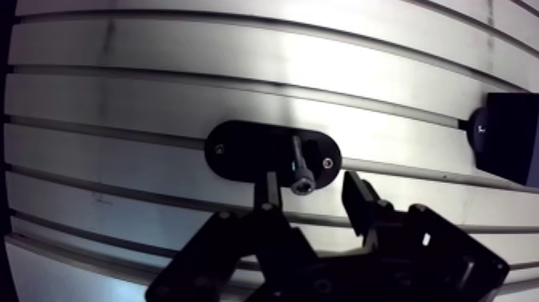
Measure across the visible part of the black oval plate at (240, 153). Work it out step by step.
Physical span ≈ 10.4 cm
Opposite edges: (205, 147), (341, 163)
Apparent span = √((341 − 205)² + (163 − 147)²) = 137 px
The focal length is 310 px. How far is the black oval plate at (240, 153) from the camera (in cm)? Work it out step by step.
Distance from the camera = focal length × physical span ÷ apparent span = 310 × 10.4 ÷ 137 = 23.5 cm
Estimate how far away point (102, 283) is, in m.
0.246
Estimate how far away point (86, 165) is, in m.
0.240
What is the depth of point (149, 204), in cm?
24.6
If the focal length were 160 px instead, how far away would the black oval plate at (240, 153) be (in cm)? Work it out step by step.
Distance from the camera = focal length × physical span ÷ apparent span = 160 × 10.4 ÷ 137 = 12.1 cm
